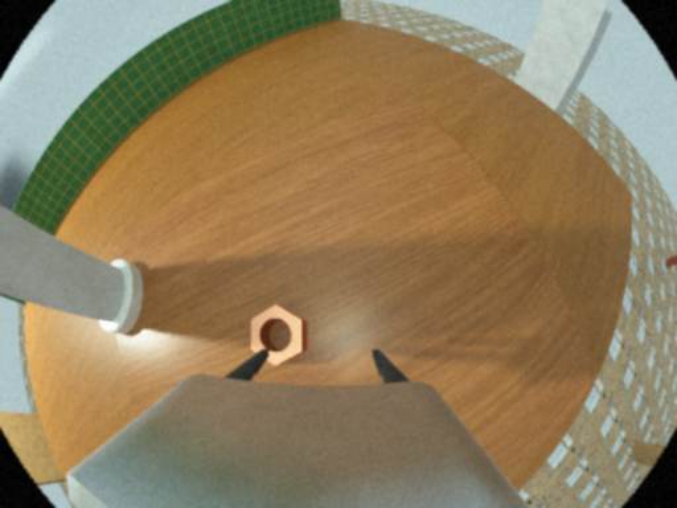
1. distance from the spot at (302, 111) to the nut at (265, 328)?
26.9 centimeters
2. distance from the spot at (430, 363) to the spot at (258, 45)?
73.6 centimeters
3. distance from the spot at (269, 46) to the spot at (197, 52)?
17.6 centimeters
